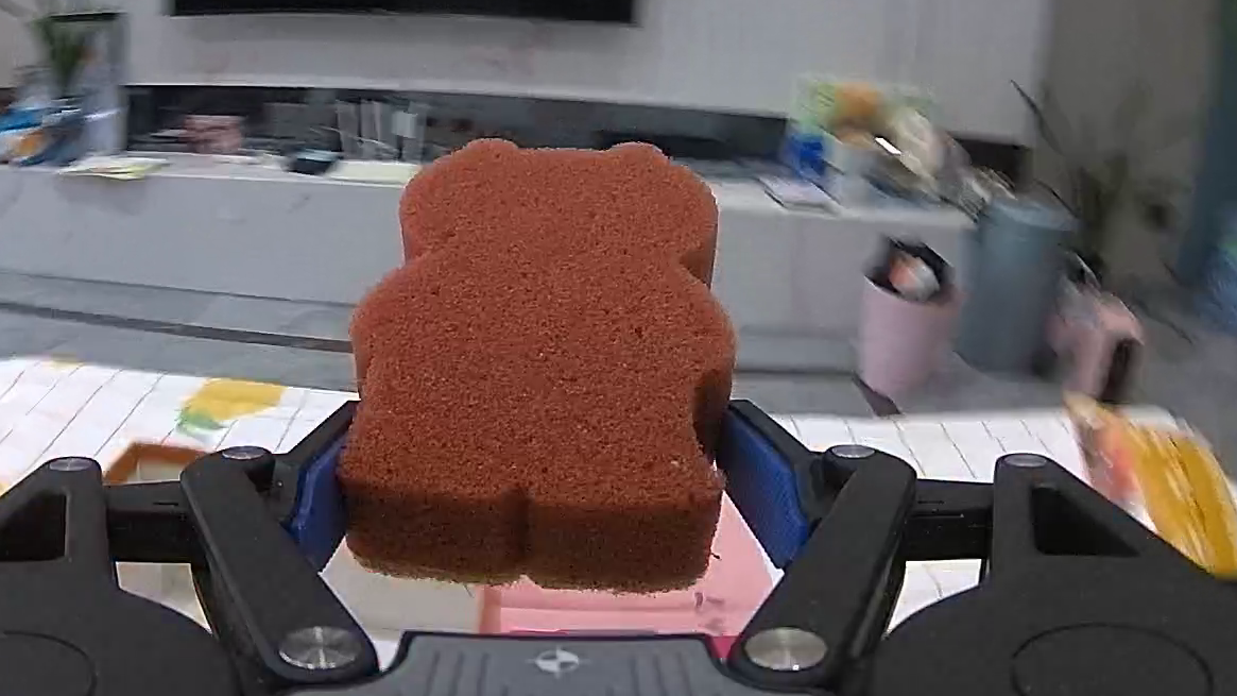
### Would a ruler show the bear-shaped brown sponge at 540,369 as wider than 8.7 cm? True or false?
false

### From the camera, how far is the bear-shaped brown sponge at 540,369? Answer in a sentence.
The bear-shaped brown sponge at 540,369 has a depth from the camera of 12.2 cm.

